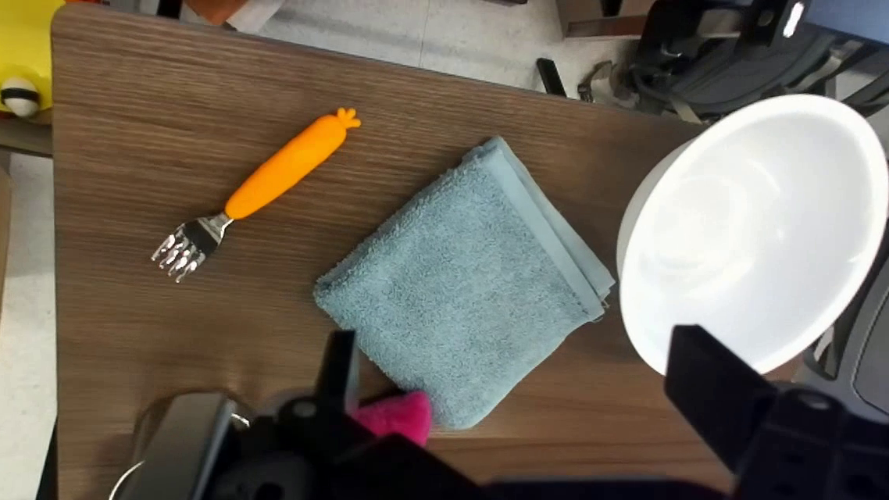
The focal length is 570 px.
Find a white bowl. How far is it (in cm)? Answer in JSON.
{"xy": [755, 221], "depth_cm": 44.6}
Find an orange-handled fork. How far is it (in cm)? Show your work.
Location: (192, 243)
Edge pixels: (163, 268), (351, 109)
Apparent size = √((351 - 163)² + (268 - 109)²) = 246 px
True size ≈ 15.7 cm
Depth = focal length · true size / apparent size = 570 · 15.7 / 246 = 36.4 cm
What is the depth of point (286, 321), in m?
0.411
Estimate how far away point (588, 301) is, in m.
0.434
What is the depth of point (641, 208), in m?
0.374
